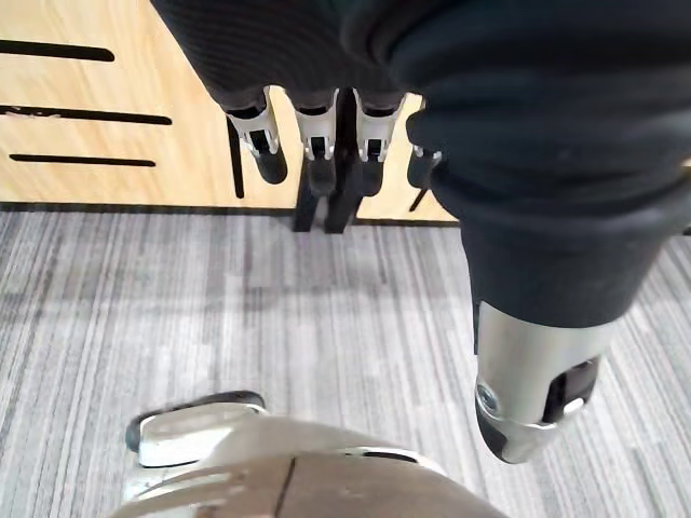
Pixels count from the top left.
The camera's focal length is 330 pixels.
**Question:** Measured from the camera, is point (522, 372) farther than point (510, 176)? Format: JSON
**Answer:** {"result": true}

**Question:** Measured from the camera, is point (266, 398) farther than point (490, 65)? Format: JSON
**Answer:** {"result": true}

**Question:** Measured from the camera, is point (247, 280) farther than point (242, 121)? Format: JSON
**Answer:** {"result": true}

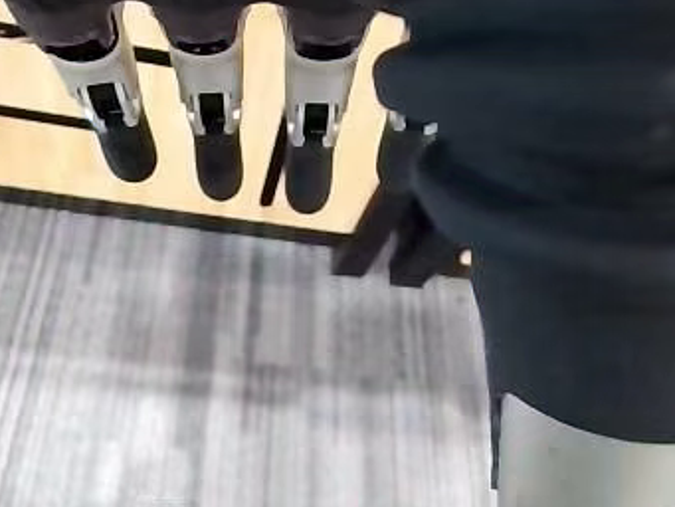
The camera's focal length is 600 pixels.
**Question:** Measured from the camera, is point (92, 234) farther than point (507, 373)? Format: JSON
**Answer:** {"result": true}

**Question:** Measured from the camera, is point (329, 424) farther than point (642, 317)? Format: JSON
**Answer:** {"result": true}

**Question:** Measured from the camera, is point (232, 159) farther than point (119, 302)? Format: JSON
**Answer:** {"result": false}

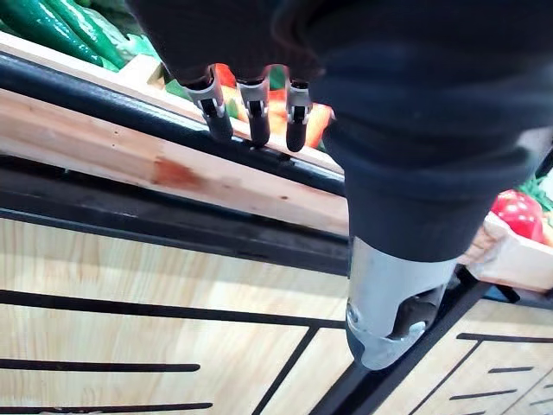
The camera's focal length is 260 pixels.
**Question:** Measured from the camera, is point (348, 154) farther than point (9, 123)? Format: JSON
**Answer:** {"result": false}

**Question:** Measured from the camera, is point (514, 272) farther than point (404, 150)? Format: JSON
**Answer:** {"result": true}

**Question:** Measured from the camera, is point (405, 345) farther than point (329, 91)? Format: JSON
**Answer:** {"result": true}

